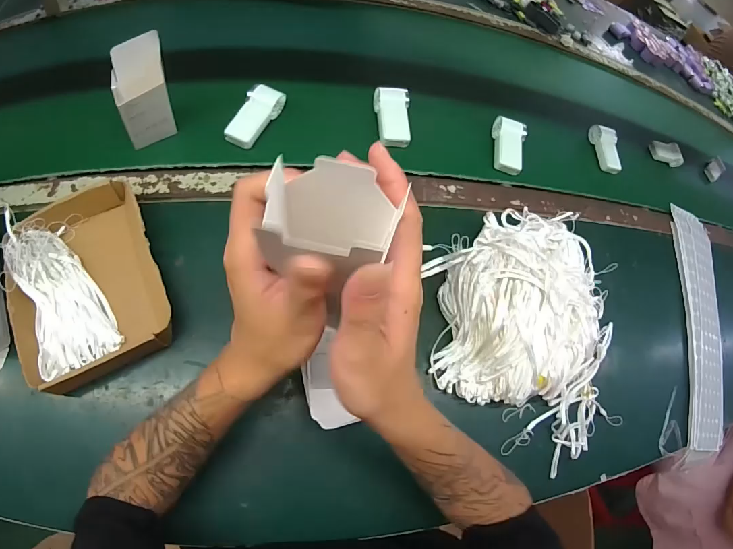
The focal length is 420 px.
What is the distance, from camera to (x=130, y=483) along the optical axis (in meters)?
0.264

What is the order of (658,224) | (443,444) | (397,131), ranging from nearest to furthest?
1. (443,444)
2. (397,131)
3. (658,224)

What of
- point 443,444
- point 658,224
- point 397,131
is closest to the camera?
point 443,444

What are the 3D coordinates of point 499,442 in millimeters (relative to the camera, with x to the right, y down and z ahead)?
(161, 203, 455)

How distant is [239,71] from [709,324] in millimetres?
952

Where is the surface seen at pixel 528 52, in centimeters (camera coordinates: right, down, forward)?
(33.5, -47.3, 73.6)

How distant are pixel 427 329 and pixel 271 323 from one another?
0.924ft

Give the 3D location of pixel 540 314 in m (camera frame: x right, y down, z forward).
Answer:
(0.198, 0.044, 0.442)

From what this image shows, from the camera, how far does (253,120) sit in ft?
1.628

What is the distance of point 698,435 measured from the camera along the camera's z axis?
0.506 metres

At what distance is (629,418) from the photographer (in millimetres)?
501

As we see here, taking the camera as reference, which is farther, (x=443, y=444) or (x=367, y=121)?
(x=367, y=121)

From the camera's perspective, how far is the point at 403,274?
223 millimetres

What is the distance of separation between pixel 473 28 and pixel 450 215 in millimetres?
475

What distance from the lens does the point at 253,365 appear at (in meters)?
0.250

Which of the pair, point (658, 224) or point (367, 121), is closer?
point (367, 121)

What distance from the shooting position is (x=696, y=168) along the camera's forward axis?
0.794 metres

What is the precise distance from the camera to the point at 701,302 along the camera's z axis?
0.595 meters

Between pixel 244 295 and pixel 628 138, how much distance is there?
2.789 ft

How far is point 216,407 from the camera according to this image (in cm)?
26.1

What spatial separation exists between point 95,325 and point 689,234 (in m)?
0.991

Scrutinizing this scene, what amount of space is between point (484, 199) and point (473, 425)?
0.301 metres
